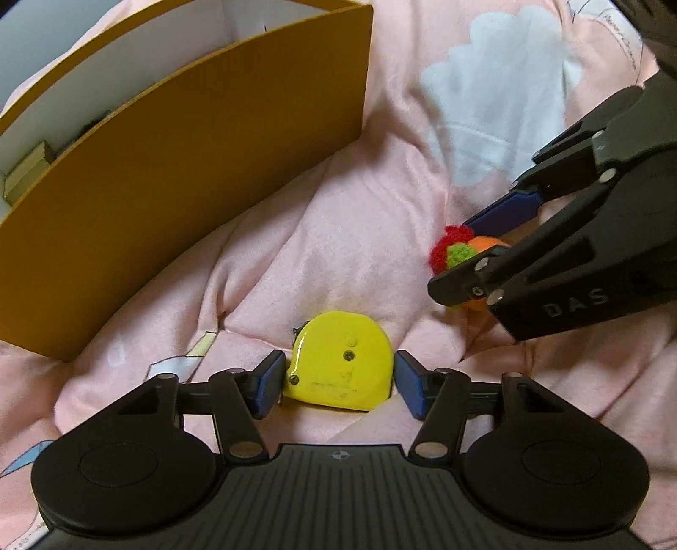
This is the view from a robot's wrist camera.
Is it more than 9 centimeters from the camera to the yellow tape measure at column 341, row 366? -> yes
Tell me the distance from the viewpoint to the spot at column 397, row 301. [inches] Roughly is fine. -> Somewhere near 7 inches.
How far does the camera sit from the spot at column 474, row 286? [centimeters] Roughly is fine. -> It's about 13 centimeters away.
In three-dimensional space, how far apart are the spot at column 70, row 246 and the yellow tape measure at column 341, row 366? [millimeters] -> Around 139 millimeters, point to point.
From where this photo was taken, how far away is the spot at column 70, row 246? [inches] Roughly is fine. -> It's about 4 inches away.
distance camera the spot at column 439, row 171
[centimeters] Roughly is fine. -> Roughly 18 centimeters from the viewpoint.
